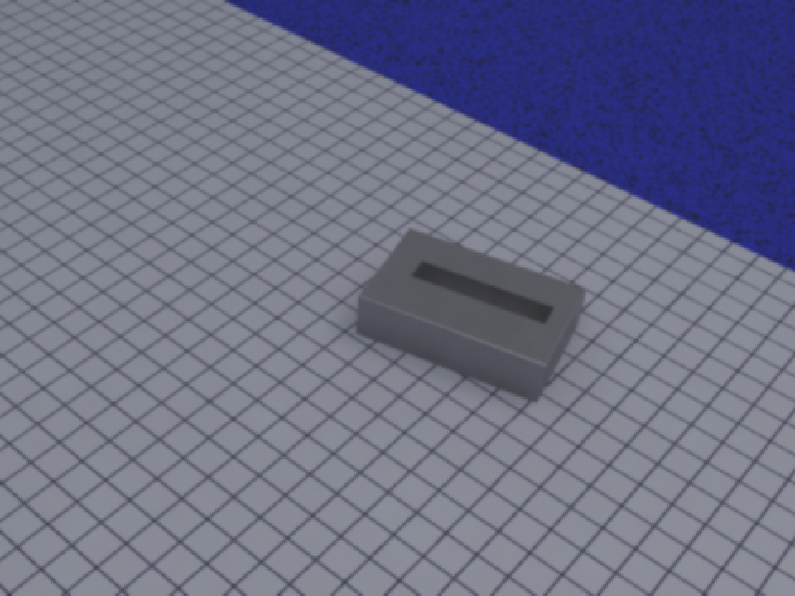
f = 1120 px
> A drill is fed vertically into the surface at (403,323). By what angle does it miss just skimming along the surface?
Roughly 1°.
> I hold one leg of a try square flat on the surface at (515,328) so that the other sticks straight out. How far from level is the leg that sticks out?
Roughly 90°.
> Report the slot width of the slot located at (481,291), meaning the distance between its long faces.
Roughly 1.5 centimetres.
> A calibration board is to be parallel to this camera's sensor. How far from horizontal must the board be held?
Roughly 48°.
